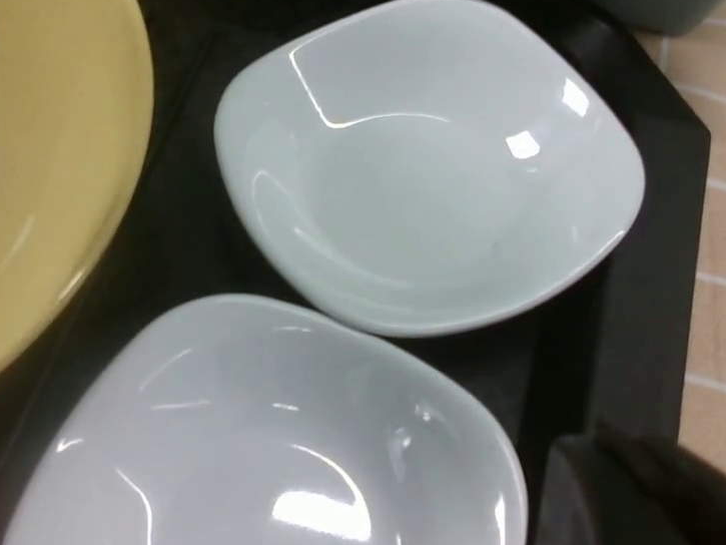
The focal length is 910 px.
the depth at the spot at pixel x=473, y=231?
approx. 330mm
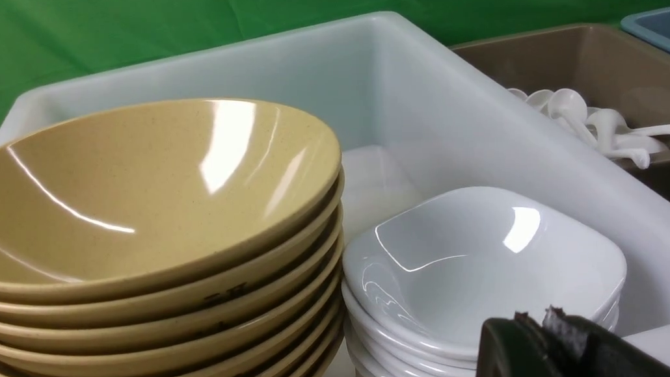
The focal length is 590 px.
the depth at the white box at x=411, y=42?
approx. 571mm
